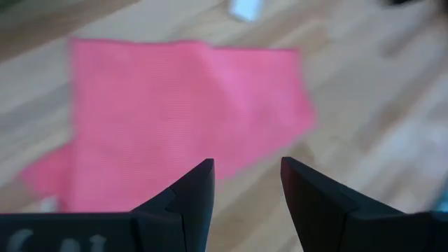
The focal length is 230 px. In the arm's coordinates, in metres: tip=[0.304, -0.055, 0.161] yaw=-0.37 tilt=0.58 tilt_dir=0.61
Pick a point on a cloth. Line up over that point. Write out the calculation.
Cloth: pixel (189, 111)
Spot straight below the gripper: (186, 162)
Error right in the picture: about 0.003 m
Error up in the picture: about 0.061 m
Picture right, in the arm's axes = (cos(yaw), sin(yaw)) = (cos(-0.37), sin(-0.37)) = (0.932, -0.362)
Picture up, in the arm's axes = (-sin(yaw), cos(yaw)) = (0.362, 0.932)
Move = error right * picture right + error up * picture up = 0.003 * (0.932, -0.362) + 0.061 * (0.362, 0.932) = (0.025, 0.056) m
Target = tip + move = (0.304, -0.055) + (0.025, 0.056) = (0.329, 0.001) m
Distance to move = sqrt(0.025^2 + 0.056^2) = 0.061 m
Already lined up (within 0.02 m)? 0.061 >= 0.02, so no
